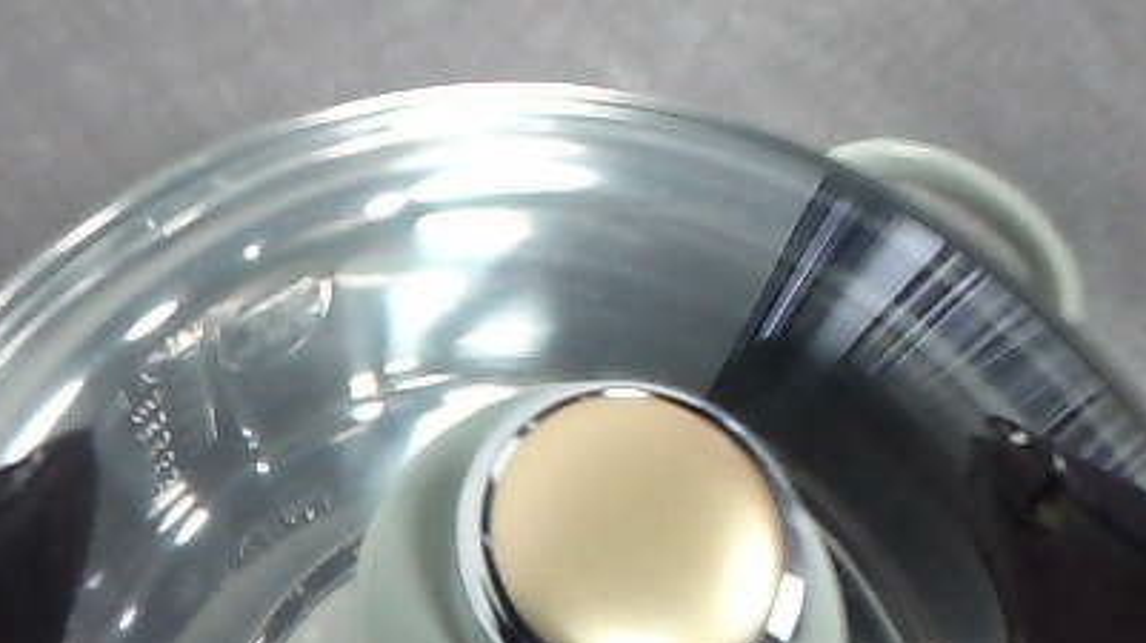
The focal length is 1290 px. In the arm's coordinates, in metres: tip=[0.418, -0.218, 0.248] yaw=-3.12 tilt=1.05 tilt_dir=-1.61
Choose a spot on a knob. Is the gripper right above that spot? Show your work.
Knob: pixel (638, 547)
Where the gripper would land: (510, 624)
Offset right in the picture ≈ 0.017 m
Offset up in the picture ≈ 0.010 m
Picture right, in the arm's axes = (cos(yaw), sin(yaw)) = (cos(-3.12), sin(-3.12)) = (-1.000, -0.022)
Picture up, in the arm's axes = (-sin(yaw), cos(yaw)) = (0.022, -1.000)
Move = offset right × picture right + offset up × picture up = 0.017 × (-1.000, -0.022) + 0.010 × (0.022, -1.000) = (-0.017, -0.010) m
Goal = tip + move = (0.418, -0.218) + (-0.017, -0.010) = (0.401, -0.228) m
Distance to move = √((-0.017)² + (-0.010)²) = 0.01972 m
Lined up (within 0.02 m)? 0.01972 < 0.02, so yes
